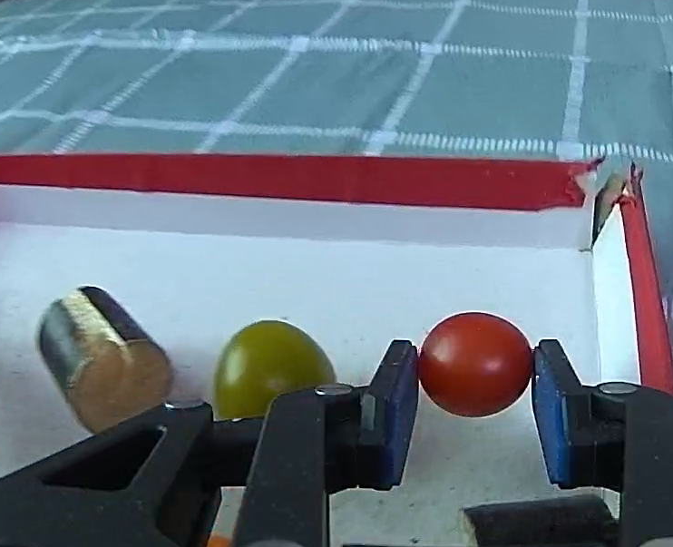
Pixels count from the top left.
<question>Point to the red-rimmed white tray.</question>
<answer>x=264, y=172</answer>
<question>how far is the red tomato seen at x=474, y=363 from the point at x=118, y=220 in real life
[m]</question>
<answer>0.206 metres</answer>
